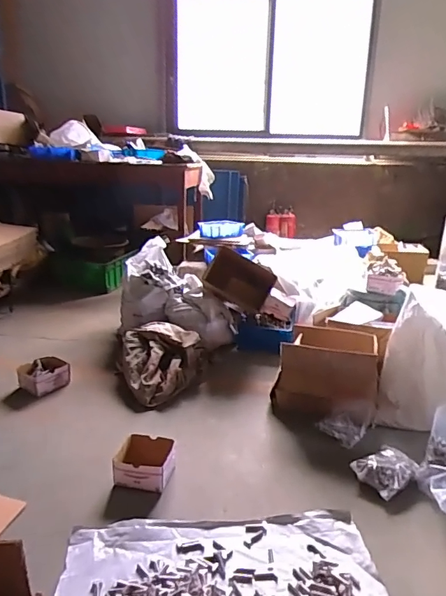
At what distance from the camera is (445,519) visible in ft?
4.114

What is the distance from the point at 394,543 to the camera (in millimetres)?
1164

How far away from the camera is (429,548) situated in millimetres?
1154

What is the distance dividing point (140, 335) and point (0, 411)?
0.641m

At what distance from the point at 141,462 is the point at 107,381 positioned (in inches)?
29.00

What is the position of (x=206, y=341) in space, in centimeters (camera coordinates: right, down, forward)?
(-8.6, 22.0, 233.1)

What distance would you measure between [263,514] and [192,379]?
2.652 feet

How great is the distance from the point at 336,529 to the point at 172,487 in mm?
471

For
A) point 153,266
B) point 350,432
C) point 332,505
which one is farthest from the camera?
point 153,266

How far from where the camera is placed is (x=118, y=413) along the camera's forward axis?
175.5 cm

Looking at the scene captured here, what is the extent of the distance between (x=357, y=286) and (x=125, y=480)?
1.706 m

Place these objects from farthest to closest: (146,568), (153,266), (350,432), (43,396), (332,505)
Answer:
(153,266) → (43,396) → (350,432) → (332,505) → (146,568)

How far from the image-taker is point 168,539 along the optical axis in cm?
114.8

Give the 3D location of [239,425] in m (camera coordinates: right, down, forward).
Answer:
(0.060, 0.475, 1.693)

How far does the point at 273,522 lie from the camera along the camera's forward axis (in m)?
1.225

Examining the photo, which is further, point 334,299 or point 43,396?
point 334,299

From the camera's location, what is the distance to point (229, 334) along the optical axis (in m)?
2.447

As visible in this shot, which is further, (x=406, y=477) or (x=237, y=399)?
(x=237, y=399)

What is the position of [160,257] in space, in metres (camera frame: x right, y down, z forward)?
(-0.380, -0.245, 2.755)

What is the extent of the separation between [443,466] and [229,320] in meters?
1.304

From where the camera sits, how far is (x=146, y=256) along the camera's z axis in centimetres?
271.3

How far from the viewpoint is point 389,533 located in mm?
1199
